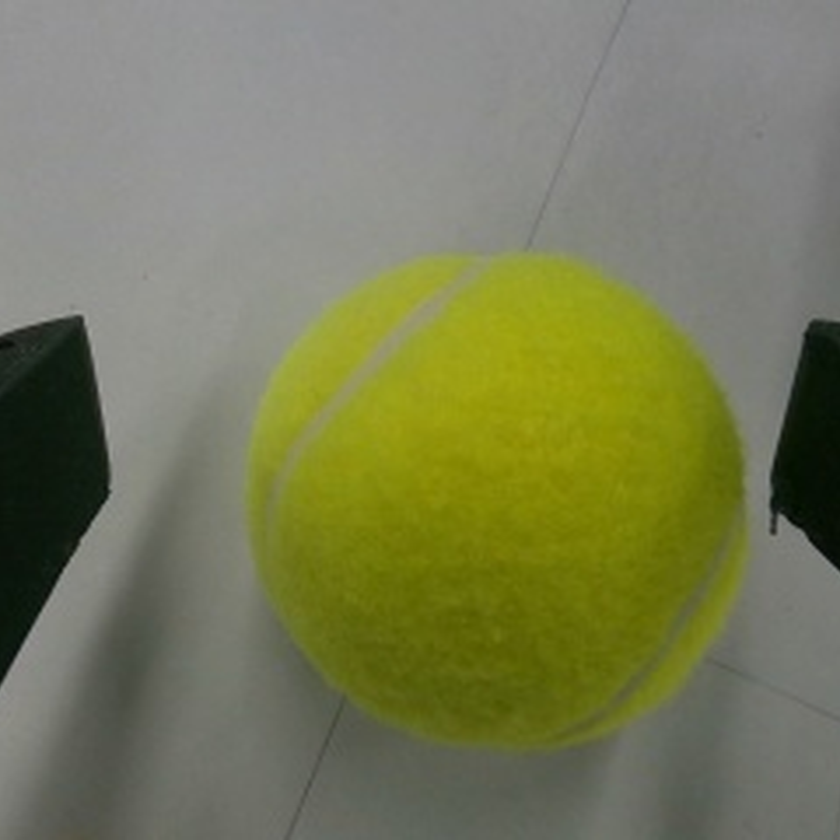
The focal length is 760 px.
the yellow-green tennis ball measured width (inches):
2.2
